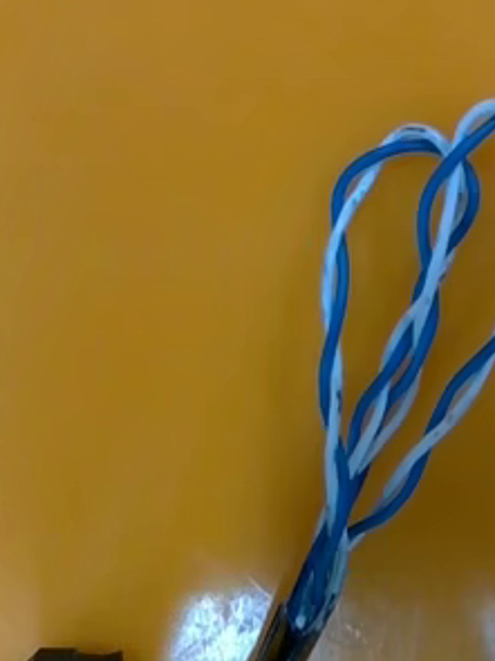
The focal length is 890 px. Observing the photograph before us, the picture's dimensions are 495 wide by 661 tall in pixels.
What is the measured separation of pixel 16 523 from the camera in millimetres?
102

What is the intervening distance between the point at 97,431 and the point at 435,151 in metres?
0.046

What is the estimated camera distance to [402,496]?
0.304 feet

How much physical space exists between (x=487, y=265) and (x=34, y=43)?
0.157ft

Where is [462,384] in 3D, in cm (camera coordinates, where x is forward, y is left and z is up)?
(8.7, -2.1, -0.5)

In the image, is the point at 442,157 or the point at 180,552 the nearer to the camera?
the point at 442,157

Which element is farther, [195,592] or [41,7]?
[195,592]

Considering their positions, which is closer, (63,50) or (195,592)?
(63,50)

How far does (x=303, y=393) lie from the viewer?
0.092 metres

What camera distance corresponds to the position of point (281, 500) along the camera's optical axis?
0.097m

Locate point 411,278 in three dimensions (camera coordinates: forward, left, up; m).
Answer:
(0.086, -0.016, 0.005)

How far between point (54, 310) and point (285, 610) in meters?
0.041

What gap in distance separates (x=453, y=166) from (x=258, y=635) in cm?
5.8

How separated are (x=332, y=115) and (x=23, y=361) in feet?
0.134

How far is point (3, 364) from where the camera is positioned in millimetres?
95

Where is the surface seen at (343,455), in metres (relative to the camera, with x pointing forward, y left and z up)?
(0.090, -0.010, -0.012)

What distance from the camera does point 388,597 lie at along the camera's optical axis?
0.329 ft

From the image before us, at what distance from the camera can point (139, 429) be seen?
0.096 m

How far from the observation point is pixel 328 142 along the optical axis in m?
0.082

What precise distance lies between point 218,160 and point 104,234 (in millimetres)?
14

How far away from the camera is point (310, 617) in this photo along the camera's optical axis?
9.7cm
